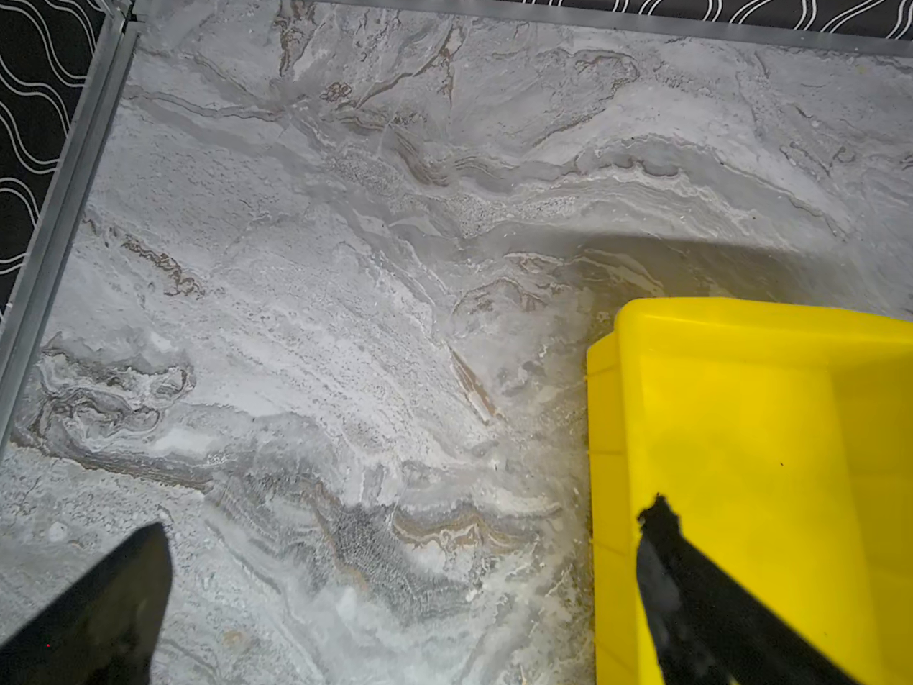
From the jaws, how far left or right is the shallow yellow plastic bin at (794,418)?

right 24.9 cm

how far forward along the tool axis is the shallow yellow plastic bin relative to the finger tips

18.0 cm

